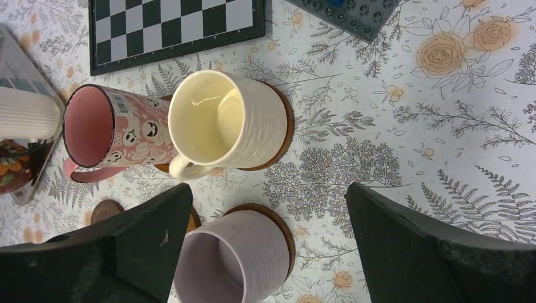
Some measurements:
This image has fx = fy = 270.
The straight-line distance between the gripper tips and the white cup at (227,113) is 7.8 in.
With the gripper as reference, the pink cup at (116,132) sits to the left.
